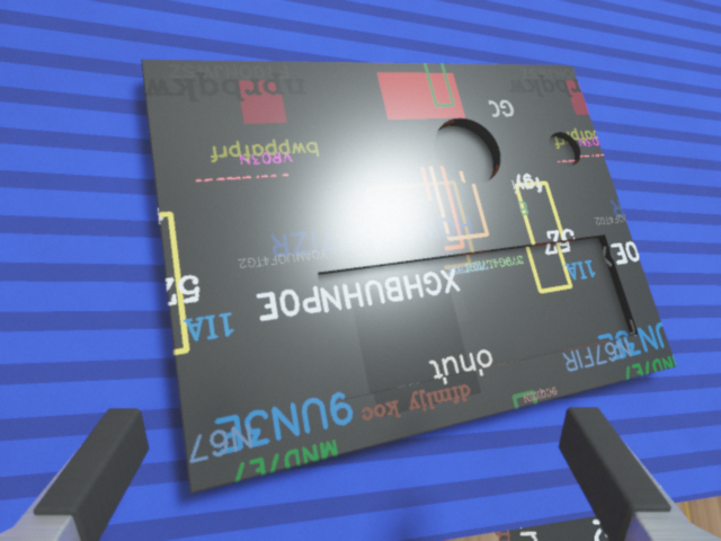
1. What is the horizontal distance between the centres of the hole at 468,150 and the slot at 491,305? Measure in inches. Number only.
2.6
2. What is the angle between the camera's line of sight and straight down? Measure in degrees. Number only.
22
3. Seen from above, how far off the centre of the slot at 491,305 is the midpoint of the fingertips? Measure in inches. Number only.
3.0
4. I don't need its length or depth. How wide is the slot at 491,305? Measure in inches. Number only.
1.7
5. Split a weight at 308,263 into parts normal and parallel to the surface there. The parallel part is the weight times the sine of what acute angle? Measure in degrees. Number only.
0
